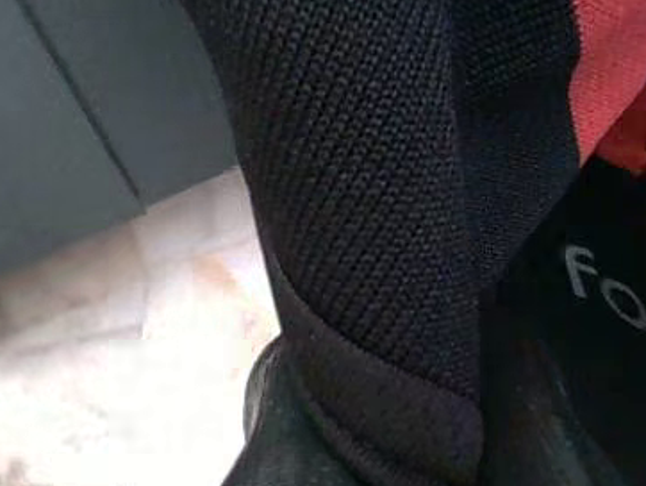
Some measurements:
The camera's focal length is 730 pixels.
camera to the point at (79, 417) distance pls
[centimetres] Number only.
92.4

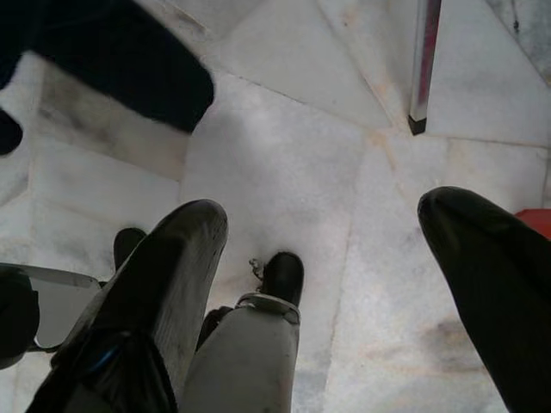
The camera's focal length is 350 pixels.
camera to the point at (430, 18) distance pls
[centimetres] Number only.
39.7

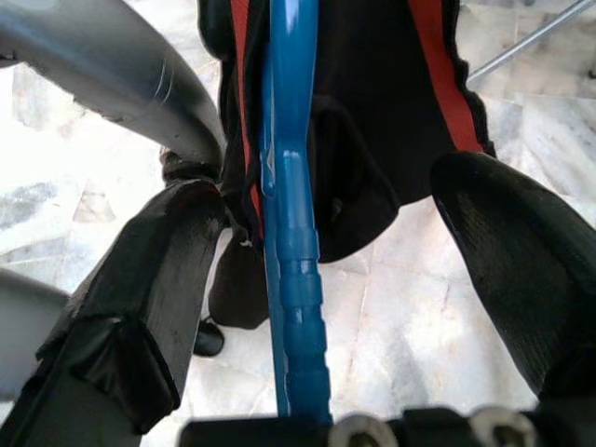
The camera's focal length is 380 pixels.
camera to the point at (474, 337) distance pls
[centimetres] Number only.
80.4

